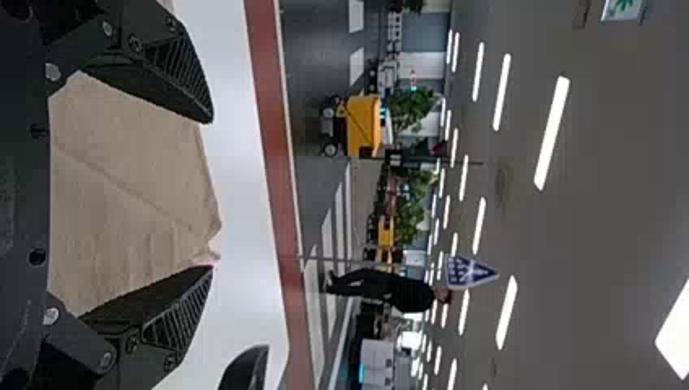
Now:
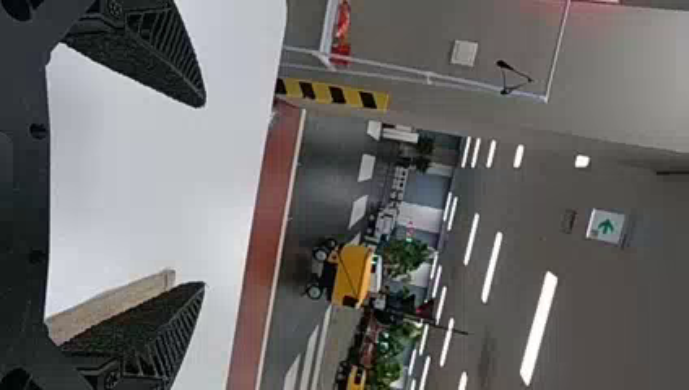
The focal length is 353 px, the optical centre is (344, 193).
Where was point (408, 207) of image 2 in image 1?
[408, 57]
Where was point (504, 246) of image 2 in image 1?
[513, 67]
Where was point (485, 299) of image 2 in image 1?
[496, 128]
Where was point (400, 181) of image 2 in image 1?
[395, 29]
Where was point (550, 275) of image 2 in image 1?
[561, 80]
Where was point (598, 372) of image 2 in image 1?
[608, 155]
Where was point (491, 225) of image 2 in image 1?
[497, 50]
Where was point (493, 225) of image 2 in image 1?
[499, 49]
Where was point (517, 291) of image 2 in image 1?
[528, 108]
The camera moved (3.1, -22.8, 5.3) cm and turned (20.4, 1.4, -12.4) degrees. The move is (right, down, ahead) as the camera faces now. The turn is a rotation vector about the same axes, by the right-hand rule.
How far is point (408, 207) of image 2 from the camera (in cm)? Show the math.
Match in image 1: (408, 57)
Lens distortion: small
With the camera's turn undone = (408, 57) rotated by (-20.4, -1.4, 12.4) degrees = (408, 203)
Disparity in y = 203 - 207 = -4 px, too small to triangulate
Depth ≈ 1466.6 cm
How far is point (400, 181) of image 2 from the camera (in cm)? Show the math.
Match in image 1: (395, 29)
Lens distortion: small
With the camera's turn undone = (395, 29) rotated by (-20.4, -1.4, 12.4) degrees = (400, 177)
Disparity in y = 177 - 181 = -4 px, too small to triangulate
Depth ≈ 1455.1 cm
